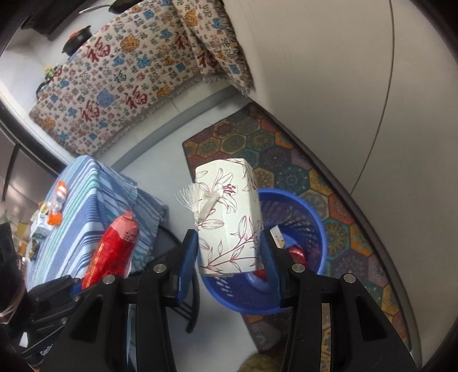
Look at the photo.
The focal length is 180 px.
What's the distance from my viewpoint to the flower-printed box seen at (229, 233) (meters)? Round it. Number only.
0.11
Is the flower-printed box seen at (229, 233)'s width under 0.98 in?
No
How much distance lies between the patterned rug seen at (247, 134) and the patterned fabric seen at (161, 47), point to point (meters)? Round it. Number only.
0.63
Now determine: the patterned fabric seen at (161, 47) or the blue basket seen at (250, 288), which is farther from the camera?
patterned fabric
